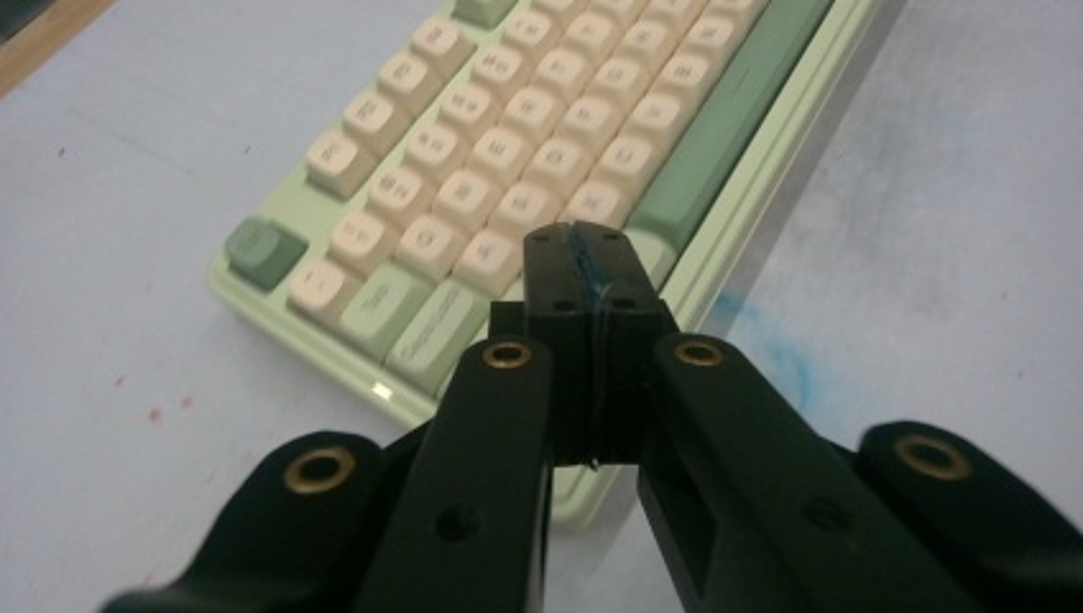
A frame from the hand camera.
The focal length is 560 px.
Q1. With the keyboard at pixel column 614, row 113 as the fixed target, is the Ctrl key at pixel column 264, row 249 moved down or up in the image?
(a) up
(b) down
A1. (a)

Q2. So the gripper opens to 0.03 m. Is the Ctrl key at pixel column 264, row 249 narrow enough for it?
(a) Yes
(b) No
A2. (a)

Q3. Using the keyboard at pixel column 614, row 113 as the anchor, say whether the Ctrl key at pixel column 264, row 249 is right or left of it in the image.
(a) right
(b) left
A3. (b)

